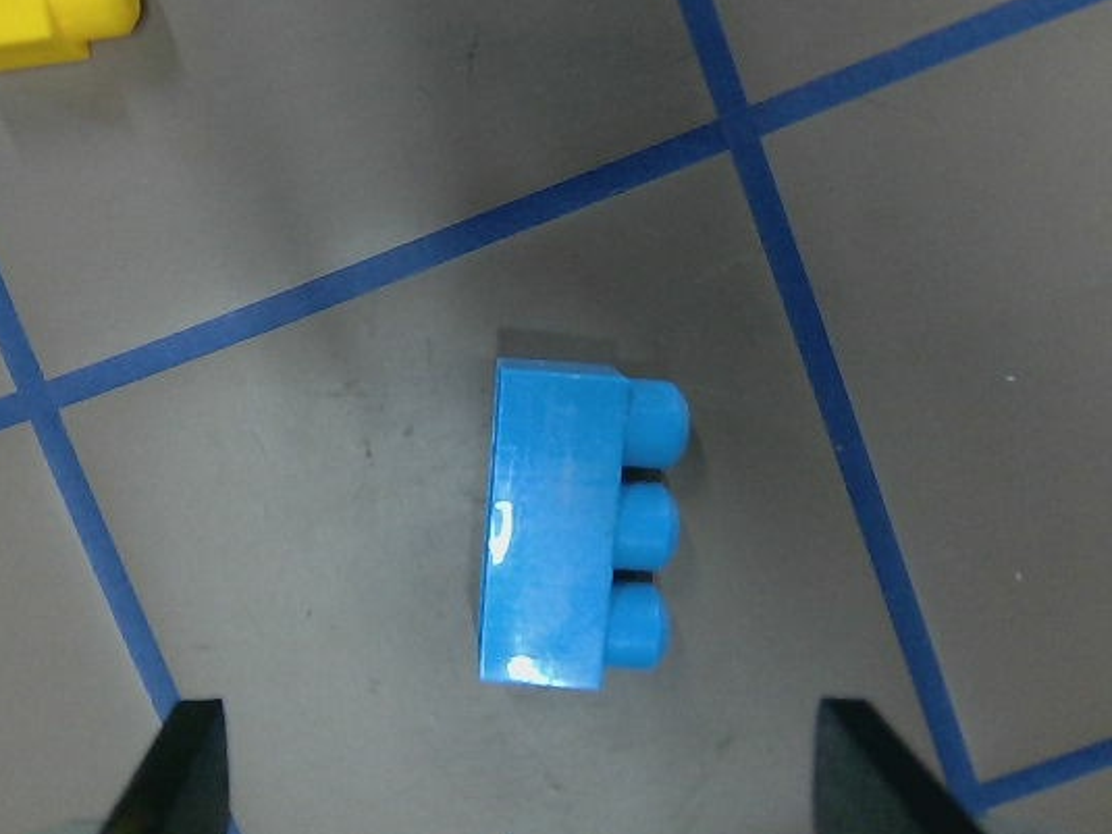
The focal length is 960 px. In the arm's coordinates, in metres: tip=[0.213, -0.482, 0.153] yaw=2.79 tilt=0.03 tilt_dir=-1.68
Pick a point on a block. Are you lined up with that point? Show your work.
Block: pixel (564, 616)
Where the gripper would land: (500, 528)
Error right in the picture ≈ 0.019 m
Error up in the picture ≈ -0.027 m
Picture right, in the arm's axes = (cos(yaw), sin(yaw)) = (cos(2.79), sin(2.79)) = (-0.939, 0.344)
Picture up, in the arm's axes = (-sin(yaw), cos(yaw)) = (-0.344, -0.939)
Move = error right × picture right + error up × picture up = 0.019 × (-0.939, 0.344) + (-0.027) × (-0.344, -0.939) = (-0.009, 0.032) m
Target = tip + move = (0.213, -0.482) + (-0.009, 0.032) = (0.204, -0.450) m
Length of the move = √((-0.009)² + 0.032²) = 0.033 m
Lined up (within 0.02 m)? 0.033 ≥ 0.02, so no
